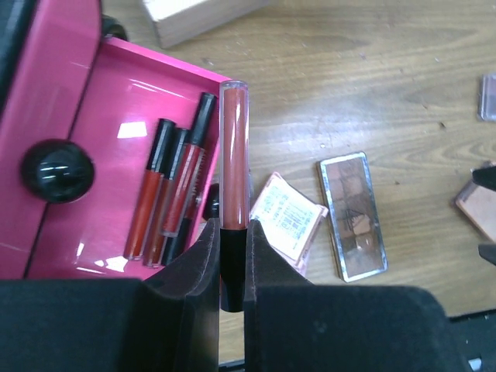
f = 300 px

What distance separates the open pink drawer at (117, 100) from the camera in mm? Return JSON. {"estimate_mm": 212}
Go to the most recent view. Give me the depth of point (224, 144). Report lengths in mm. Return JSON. {"estimate_mm": 134}
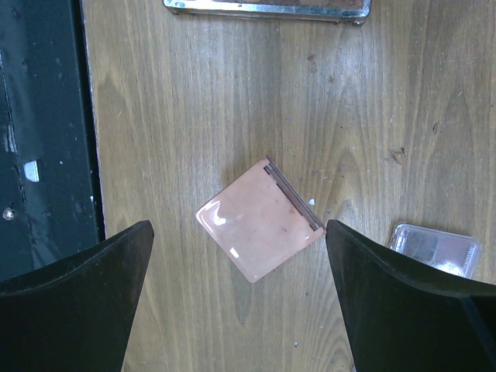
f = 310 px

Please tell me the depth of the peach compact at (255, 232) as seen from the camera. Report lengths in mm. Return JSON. {"estimate_mm": 213}
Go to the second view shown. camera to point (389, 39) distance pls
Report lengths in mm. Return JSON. {"estimate_mm": 188}
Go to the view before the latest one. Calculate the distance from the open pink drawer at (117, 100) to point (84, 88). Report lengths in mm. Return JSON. {"estimate_mm": 42}
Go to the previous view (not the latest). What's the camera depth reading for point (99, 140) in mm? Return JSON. {"estimate_mm": 213}
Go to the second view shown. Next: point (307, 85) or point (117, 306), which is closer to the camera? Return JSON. {"estimate": "point (117, 306)"}
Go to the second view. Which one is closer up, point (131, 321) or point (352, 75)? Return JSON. {"estimate": "point (131, 321)"}
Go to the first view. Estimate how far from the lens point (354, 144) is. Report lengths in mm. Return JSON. {"estimate_mm": 324}
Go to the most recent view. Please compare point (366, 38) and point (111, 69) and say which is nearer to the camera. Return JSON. {"estimate": "point (366, 38)"}
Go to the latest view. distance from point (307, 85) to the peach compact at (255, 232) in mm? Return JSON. {"estimate_mm": 105}
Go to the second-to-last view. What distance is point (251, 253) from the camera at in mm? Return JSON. {"estimate_mm": 100}
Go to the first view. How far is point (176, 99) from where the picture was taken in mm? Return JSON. {"estimate_mm": 220}
